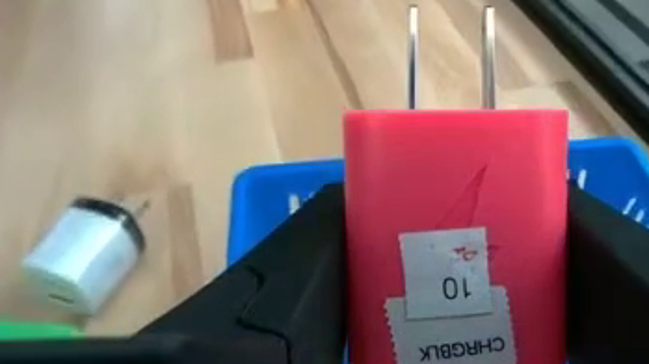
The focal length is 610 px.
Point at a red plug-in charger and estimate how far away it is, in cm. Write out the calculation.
Pixel: (456, 171)
Opposite edges: (346, 195), (566, 195)
Size in the image = 566 - 346 = 220 px
True size: about 3.1 cm
Depth = focal length * true size / size in the image = 610 * 3.1 / 220 = 8.6 cm
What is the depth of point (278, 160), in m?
0.30
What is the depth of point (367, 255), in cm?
8.5
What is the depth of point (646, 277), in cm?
6.9
